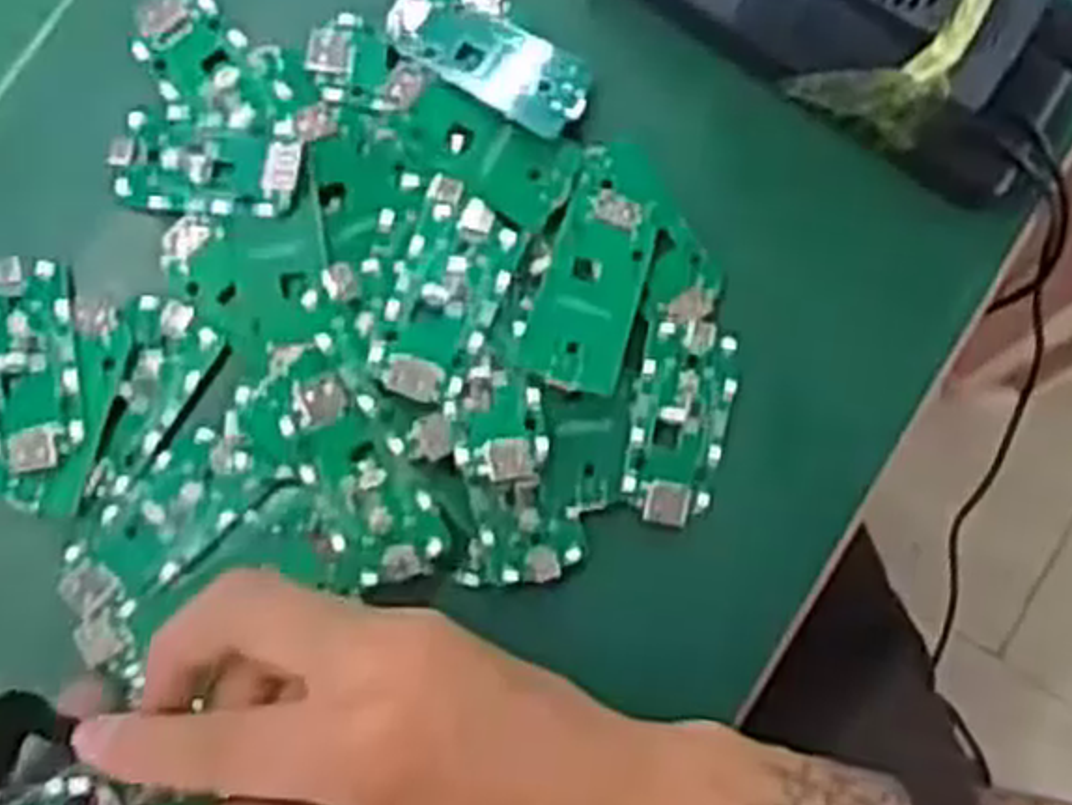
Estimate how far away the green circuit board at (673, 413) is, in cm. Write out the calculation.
Opposite edges: (703, 325), (656, 525)
Actual size ≈ 6.5 cm
Size in the image = √((703 − 656)² + (525 − 325)²) = 205 px
Focal length ≈ 1460 px
Depth = focal length × actual size / size in the image = 1460 × 6.5 / 205 = 46.3 cm
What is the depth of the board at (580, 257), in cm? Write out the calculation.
Opposite edges: (626, 160), (561, 390)
Actual size ≈ 7.5 cm
Size in the image = √((626 − 561)² + (390 − 160)²) = 239 px
Depth = focal length × actual size / size in the image = 1460 × 7.5 / 239 = 45.8 cm
